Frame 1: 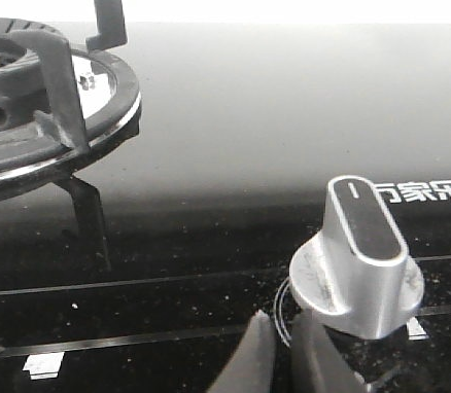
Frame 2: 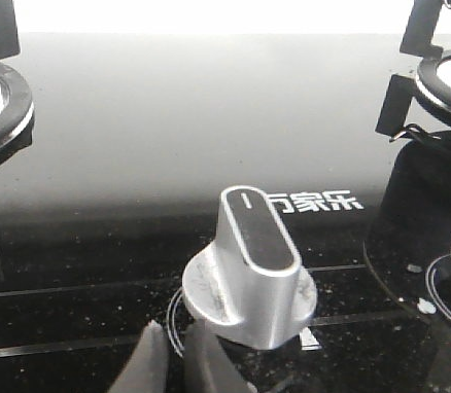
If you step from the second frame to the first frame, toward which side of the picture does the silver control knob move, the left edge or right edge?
Right edge.

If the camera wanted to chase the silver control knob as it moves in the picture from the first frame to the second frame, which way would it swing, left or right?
Left.

